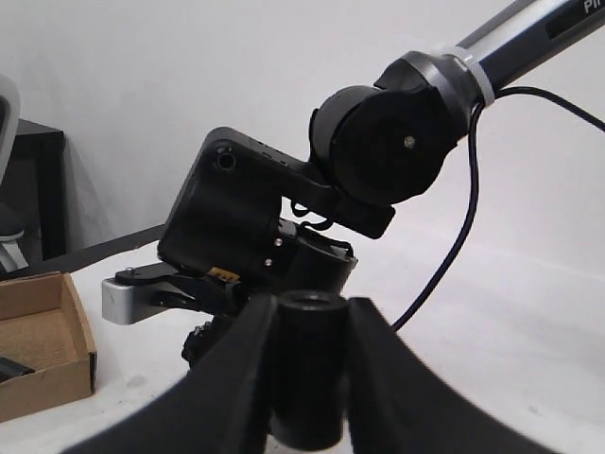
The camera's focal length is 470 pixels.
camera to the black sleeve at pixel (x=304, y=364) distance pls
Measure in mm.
104 millimetres or so.
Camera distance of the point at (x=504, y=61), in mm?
I'd say 266 millimetres.
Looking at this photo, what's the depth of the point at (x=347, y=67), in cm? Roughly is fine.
Its depth is about 84 centimetres.
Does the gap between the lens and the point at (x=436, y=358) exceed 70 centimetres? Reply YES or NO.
NO
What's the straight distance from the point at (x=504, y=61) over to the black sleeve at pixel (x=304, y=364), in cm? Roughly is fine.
I'd say 23 centimetres.
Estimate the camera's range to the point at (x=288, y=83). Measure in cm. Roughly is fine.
The camera is 91 centimetres from the point at (x=288, y=83).
